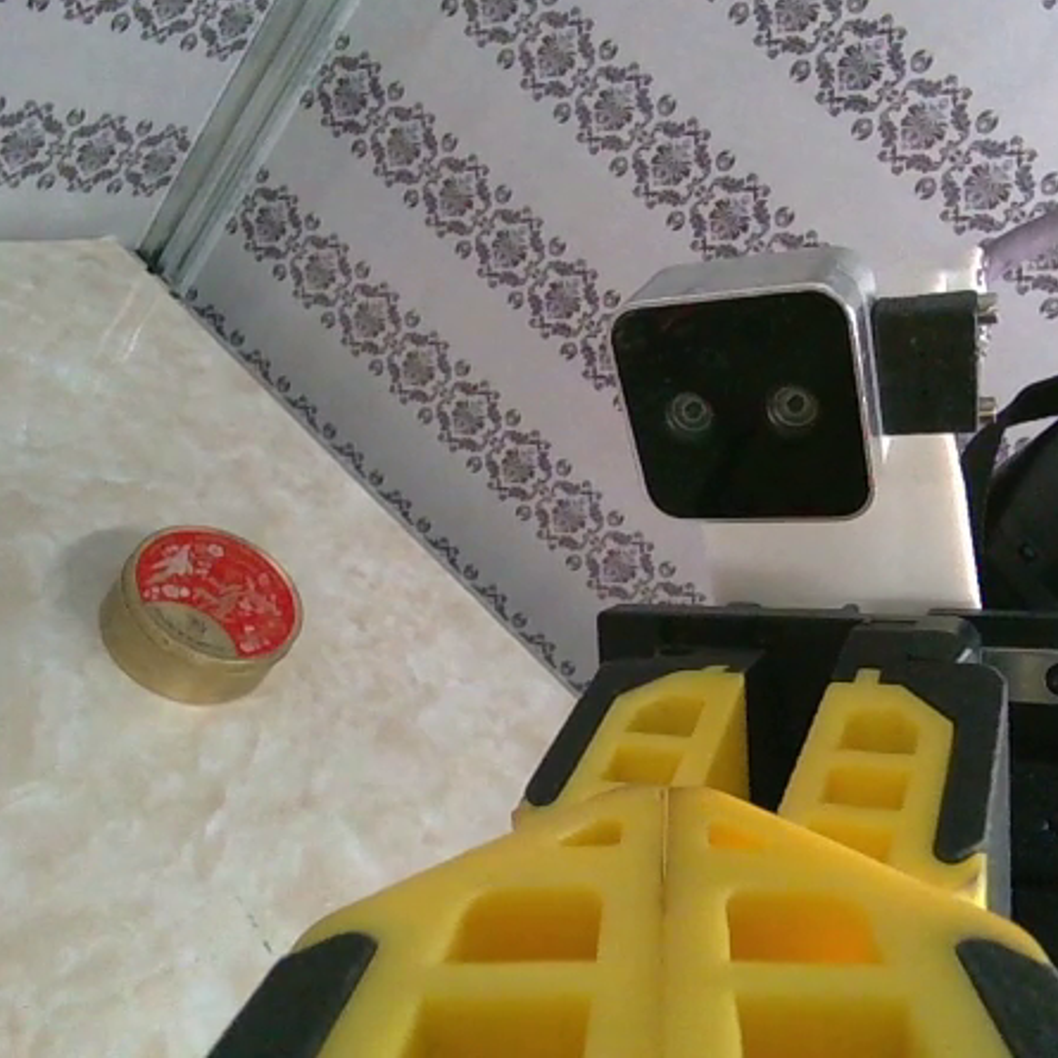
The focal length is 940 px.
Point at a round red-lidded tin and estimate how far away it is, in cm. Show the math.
Position in the image: (200, 612)
Endpoints: (122, 573), (278, 660)
Size in pixels = √((278 − 122)² + (660 − 573)²) = 179 px
True size ≈ 9.2 cm
Distance from the camera = focal length × true size ÷ size in pixels = 940 × 9.2 ÷ 179 = 48.3 cm
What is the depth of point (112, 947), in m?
0.396
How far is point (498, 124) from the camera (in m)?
0.720
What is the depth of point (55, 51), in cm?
60.5
